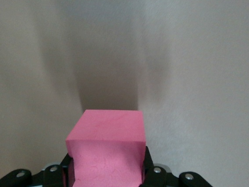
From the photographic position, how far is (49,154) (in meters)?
0.233

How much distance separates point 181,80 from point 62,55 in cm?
14.2

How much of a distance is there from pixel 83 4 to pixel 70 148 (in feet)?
0.497

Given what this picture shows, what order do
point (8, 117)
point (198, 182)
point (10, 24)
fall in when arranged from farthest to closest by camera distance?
point (8, 117)
point (10, 24)
point (198, 182)

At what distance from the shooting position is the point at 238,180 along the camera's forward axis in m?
0.211

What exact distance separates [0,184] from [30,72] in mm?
148

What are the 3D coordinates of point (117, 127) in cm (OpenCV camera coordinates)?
(-0.6, 2.8, 14.3)

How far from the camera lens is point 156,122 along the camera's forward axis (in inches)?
8.13

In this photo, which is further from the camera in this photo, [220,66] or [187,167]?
[187,167]

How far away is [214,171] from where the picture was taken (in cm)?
21.2

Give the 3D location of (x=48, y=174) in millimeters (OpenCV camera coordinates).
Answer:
(-48, 52, 107)

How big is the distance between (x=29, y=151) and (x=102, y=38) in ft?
0.610

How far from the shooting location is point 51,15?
19.3 centimetres

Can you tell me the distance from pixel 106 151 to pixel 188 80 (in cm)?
12.2

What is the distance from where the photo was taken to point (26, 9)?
0.194 meters

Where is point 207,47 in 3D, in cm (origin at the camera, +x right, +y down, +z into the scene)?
(8.8, -4.9, 18.2)

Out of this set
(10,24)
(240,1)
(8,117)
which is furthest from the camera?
(8,117)

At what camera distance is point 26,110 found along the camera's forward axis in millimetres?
222

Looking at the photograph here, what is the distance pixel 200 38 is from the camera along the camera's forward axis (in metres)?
0.181

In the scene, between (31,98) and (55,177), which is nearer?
(55,177)

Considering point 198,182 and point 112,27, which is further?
point 112,27

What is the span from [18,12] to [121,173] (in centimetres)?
20.9

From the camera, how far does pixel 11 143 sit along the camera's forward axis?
0.236 metres
